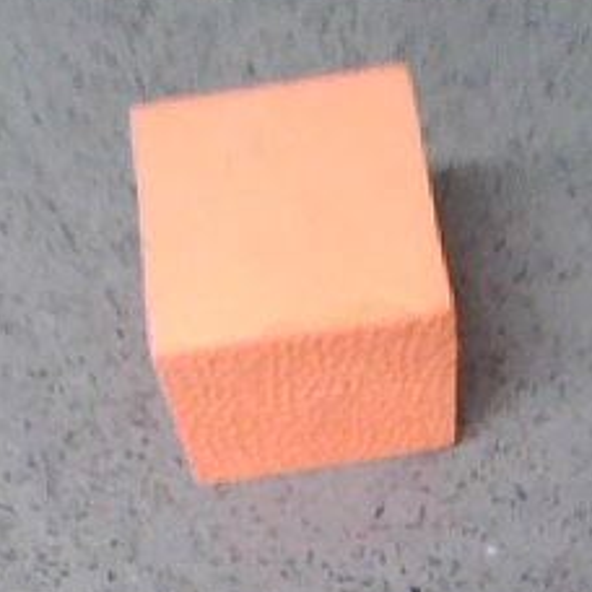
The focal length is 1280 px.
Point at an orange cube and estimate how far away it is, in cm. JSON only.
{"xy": [294, 268], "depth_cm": 24.7}
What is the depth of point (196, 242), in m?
0.252
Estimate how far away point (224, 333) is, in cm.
24.2
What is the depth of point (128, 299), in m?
0.320
